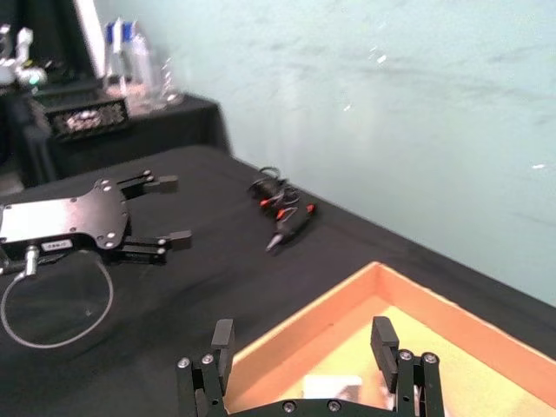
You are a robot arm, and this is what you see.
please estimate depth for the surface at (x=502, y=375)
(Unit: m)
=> 0.278
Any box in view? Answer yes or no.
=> yes
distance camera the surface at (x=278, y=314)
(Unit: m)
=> 0.346
